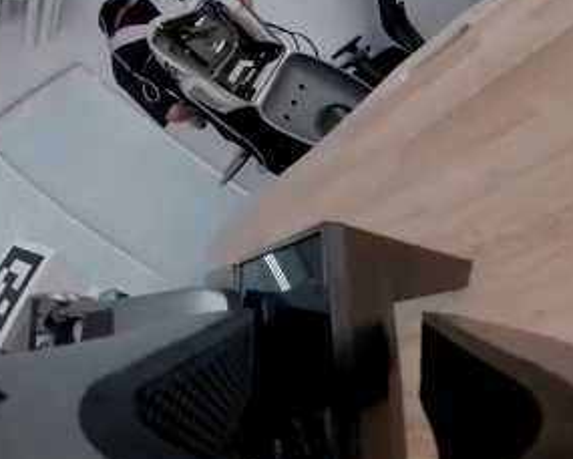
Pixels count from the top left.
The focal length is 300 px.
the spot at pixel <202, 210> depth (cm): 256.6
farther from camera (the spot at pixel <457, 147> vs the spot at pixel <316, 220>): spot at pixel <316, 220>
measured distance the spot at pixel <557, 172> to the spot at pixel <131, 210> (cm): 245.9
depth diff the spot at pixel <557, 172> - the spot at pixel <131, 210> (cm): -208.1
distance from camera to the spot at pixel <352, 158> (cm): 37.7
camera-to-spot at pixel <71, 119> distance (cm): 207.0
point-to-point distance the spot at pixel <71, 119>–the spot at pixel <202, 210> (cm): 128.1
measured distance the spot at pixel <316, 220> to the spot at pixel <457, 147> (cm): 19.0
